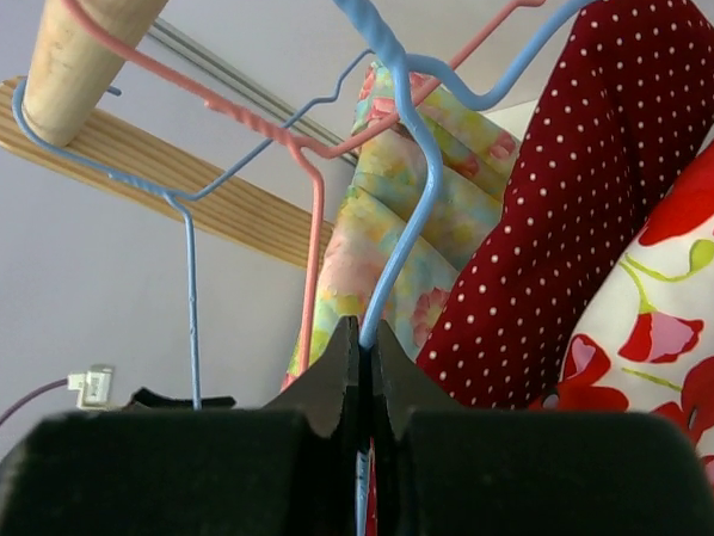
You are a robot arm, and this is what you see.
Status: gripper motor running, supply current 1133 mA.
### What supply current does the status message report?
The reported supply current is 1133 mA.

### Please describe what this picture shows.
A dark gripper is closed around a blue wire hanger, with another blue hanger and a pink one nearby, a wooden rod above, and patterned fabrics to the right.

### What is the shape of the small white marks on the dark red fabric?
The marks are round dots.

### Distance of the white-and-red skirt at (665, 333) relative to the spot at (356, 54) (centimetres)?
71.6

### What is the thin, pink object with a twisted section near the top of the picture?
It is a clothes hanger.

